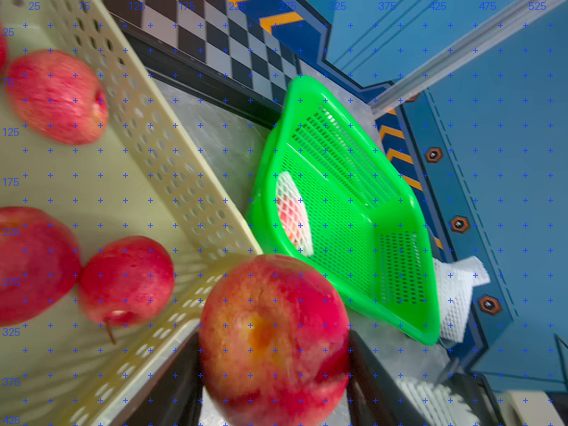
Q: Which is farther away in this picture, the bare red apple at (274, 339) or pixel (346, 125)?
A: It would be pixel (346, 125).
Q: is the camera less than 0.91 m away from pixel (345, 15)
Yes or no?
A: Yes
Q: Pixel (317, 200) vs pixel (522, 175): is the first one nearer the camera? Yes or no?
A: Yes
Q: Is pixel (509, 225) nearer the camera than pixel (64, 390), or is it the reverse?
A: Pixel (64, 390) sits closer.
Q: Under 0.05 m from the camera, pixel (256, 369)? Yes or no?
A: No
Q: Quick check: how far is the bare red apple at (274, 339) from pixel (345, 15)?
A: Looks like 0.625 m.
